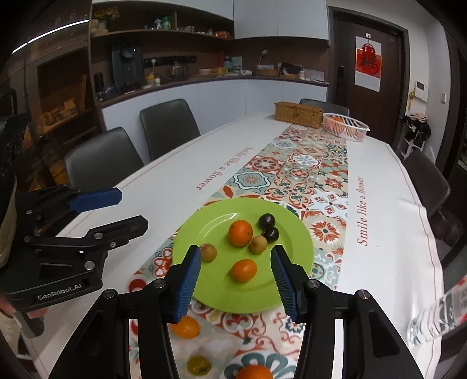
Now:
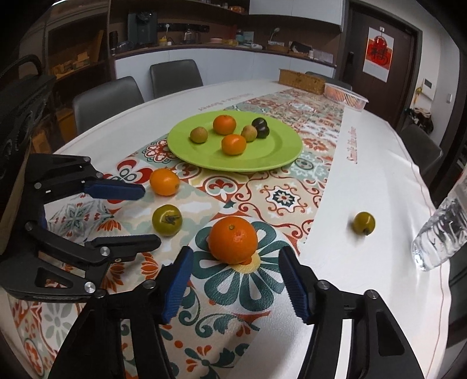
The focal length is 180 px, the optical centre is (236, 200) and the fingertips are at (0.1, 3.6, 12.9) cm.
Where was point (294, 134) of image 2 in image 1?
[304, 229]
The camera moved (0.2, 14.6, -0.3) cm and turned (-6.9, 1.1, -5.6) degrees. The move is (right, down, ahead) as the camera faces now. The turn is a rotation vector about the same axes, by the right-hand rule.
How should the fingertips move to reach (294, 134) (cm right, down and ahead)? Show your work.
Match in image 1: (304, 229)
Lens distortion: too large to triangulate
Depth by eye ≈ 28.7 cm
Right of the camera ≈ 10.2 cm
Down from the camera ≈ -11.5 cm
Offset = (right, down, depth) - fingertips = (10.2, -11.5, 28.7) - (0.1, 3.6, 12.9) = (10.1, -15.1, 15.8) cm
Would closing now pinch that exact spot? no
